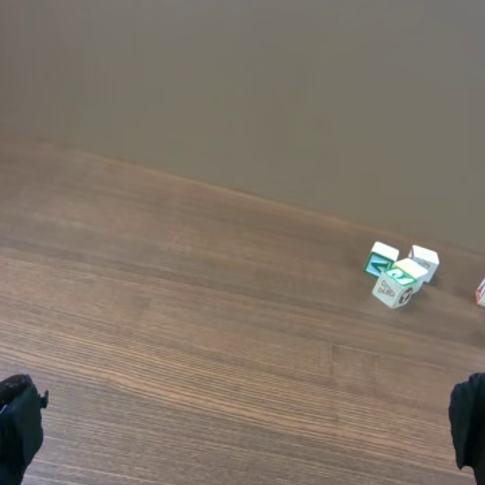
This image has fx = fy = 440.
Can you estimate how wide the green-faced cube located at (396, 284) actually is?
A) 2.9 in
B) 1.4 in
B)

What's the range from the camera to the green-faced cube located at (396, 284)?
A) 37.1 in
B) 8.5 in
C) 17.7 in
C)

